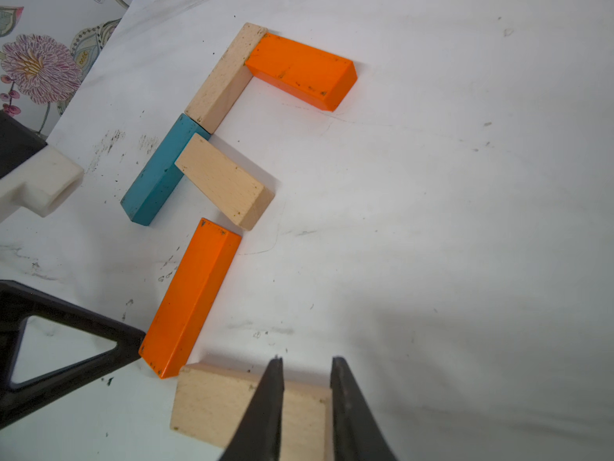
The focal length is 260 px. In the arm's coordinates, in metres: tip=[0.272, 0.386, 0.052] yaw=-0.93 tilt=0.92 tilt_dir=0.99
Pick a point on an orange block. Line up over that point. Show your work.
Orange block: at (168, 345)
Going straight down, the gripper lands at: (337, 366)
Gap right in the picture: about -0.099 m
Gap up in the picture: about 0.008 m
Picture right, in the arm's axes = (cos(yaw), sin(yaw)) = (cos(-0.93), sin(-0.93)) = (0.598, -0.802)
Picture up, in the arm's axes = (-sin(yaw), cos(yaw)) = (0.802, 0.598)
Move = gap right * picture right + gap up * picture up = -0.099 * (0.598, -0.802) + 0.008 * (0.802, 0.598) = (-0.053, 0.084) m
Goal = tip + move = (0.272, 0.386) + (-0.053, 0.084) = (0.219, 0.470) m
Length of the move = sqrt((-0.053)^2 + 0.084^2) = 0.099 m
Already lined up (within 0.02 m)? 0.099 >= 0.02, so no
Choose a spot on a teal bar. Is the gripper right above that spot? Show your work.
Teal bar: at (157, 180)
Going straight down, the gripper lands at: (337, 366)
Gap right in the picture: about -0.137 m
Gap up in the picture: about 0.118 m
Picture right, in the arm's axes = (cos(yaw), sin(yaw)) = (cos(-0.93), sin(-0.93)) = (0.598, -0.802)
Picture up, in the arm's axes = (-sin(yaw), cos(yaw)) = (0.802, 0.598)
Move = gap right * picture right + gap up * picture up = -0.137 * (0.598, -0.802) + 0.118 * (0.802, 0.598) = (0.013, 0.180) m
Goal = tip + move = (0.272, 0.386) + (0.013, 0.180) = (0.285, 0.566) m
Length of the move = sqrt(0.013^2 + 0.180^2) = 0.180 m
Lined up (within 0.02 m)? 0.180 >= 0.02, so no
